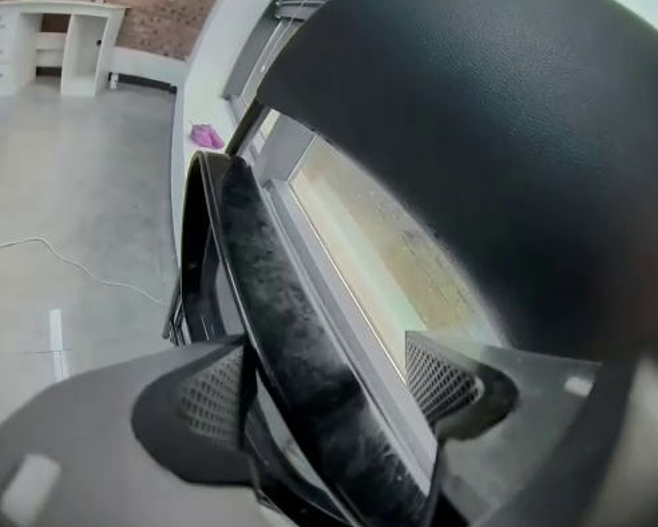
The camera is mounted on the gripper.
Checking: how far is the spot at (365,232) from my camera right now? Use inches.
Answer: roughly 21.4 inches
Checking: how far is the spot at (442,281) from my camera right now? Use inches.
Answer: roughly 16.3 inches
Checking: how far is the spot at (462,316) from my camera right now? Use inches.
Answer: roughly 15.5 inches
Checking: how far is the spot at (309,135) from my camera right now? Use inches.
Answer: roughly 22.7 inches
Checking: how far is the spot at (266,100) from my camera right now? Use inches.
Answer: roughly 5.5 inches
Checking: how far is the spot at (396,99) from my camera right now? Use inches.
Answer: roughly 3.1 inches
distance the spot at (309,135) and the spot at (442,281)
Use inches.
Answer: roughly 22.8 inches
